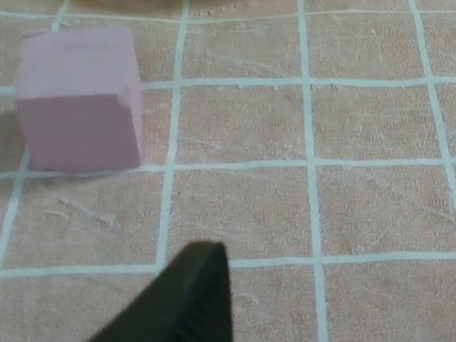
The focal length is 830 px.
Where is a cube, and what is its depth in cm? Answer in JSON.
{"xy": [78, 80], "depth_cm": 25.9}
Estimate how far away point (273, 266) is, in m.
0.252
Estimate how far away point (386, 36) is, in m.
0.336
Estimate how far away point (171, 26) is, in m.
0.334
